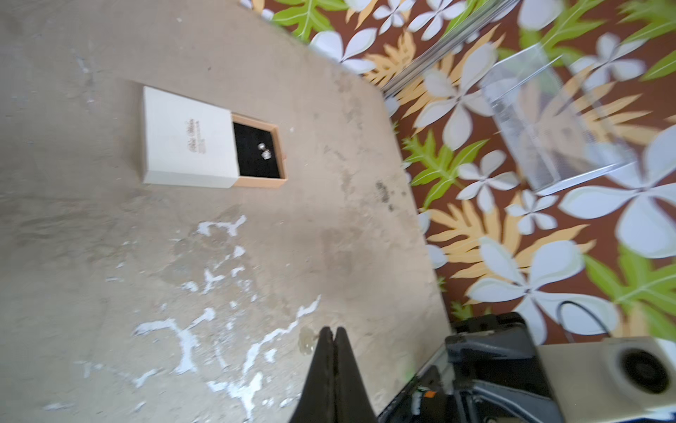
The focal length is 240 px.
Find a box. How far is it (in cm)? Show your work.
Position in the image: (207, 146)
Endpoints: (143, 134), (279, 143)
Size in the image = √((279 − 143)² + (143 − 134)²) = 136 px
True size ≈ 17.1 cm
Distance = focal length × true size ÷ size in the image = 240 × 17.1 ÷ 136 = 30.2 cm
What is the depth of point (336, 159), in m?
0.50
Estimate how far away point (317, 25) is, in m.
0.56
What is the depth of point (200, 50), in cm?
35.2
